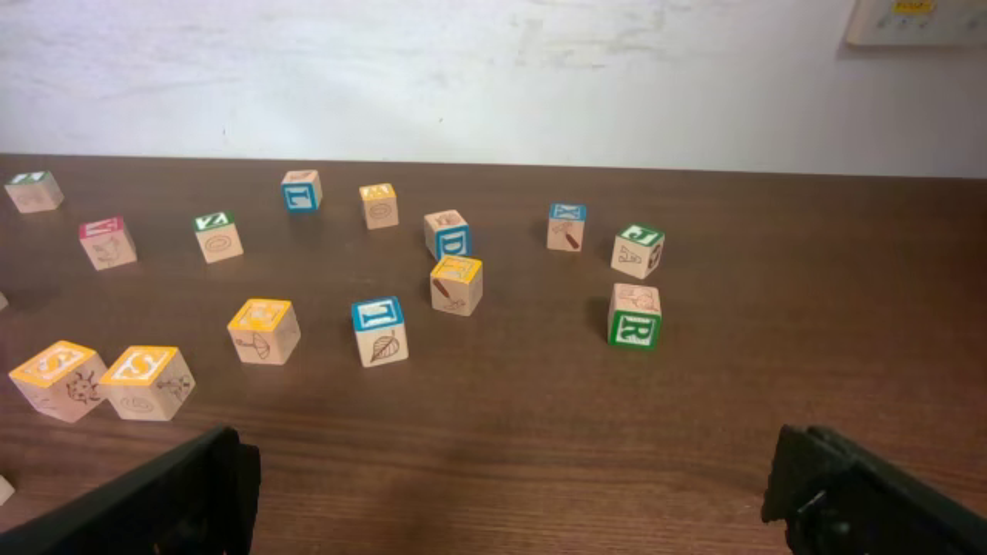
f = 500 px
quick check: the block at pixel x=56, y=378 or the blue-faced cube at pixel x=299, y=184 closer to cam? The block.
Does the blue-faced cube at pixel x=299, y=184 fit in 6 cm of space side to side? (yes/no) Yes.
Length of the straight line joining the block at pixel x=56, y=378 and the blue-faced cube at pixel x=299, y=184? 26.6 cm.
